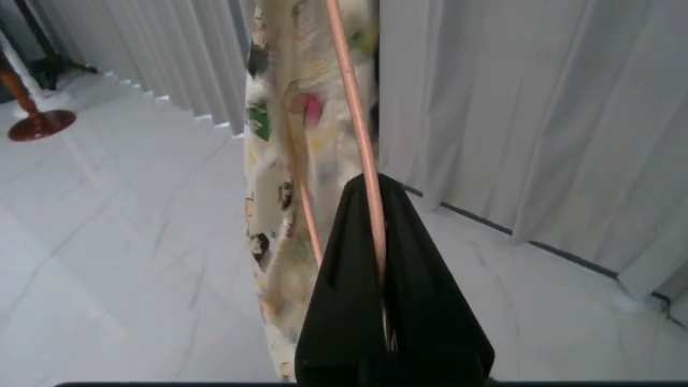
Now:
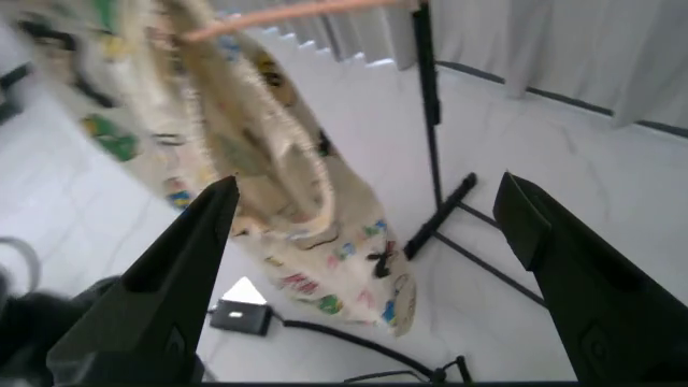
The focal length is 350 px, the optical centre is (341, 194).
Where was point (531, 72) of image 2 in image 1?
[446, 189]
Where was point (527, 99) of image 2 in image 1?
[442, 213]
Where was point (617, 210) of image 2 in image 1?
[524, 322]
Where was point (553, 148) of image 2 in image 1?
[467, 260]
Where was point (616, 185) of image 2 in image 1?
[520, 298]
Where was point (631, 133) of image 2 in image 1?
[526, 251]
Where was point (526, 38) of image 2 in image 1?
[442, 162]
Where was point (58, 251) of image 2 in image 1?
out of view
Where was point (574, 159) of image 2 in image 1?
[485, 272]
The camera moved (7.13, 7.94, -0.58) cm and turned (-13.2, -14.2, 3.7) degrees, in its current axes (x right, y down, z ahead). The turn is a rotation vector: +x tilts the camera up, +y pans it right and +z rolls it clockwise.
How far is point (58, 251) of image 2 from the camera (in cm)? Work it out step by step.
Same point in image 1: out of view, so can't triangulate
Depth by eye ≈ 169.3 cm
